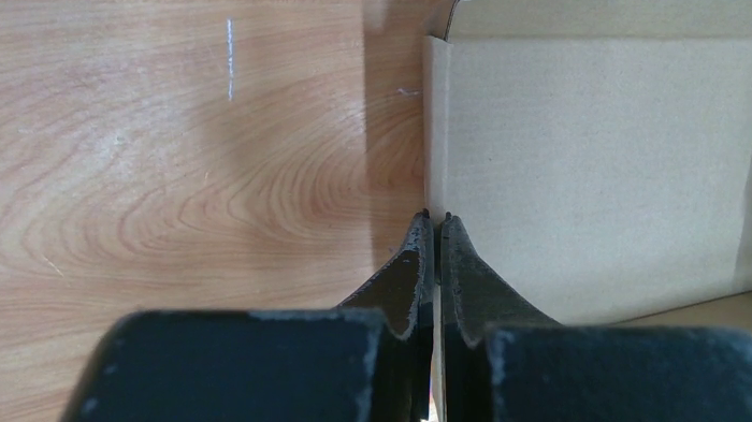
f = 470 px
1. how far till the fingertips are even with the box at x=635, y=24
Measure in meters. Just the number.
0.068
2. How much lateral travel brings the tool tip in line with the box? Measure in meters. Just the number. Use signs: + is left.
-0.072
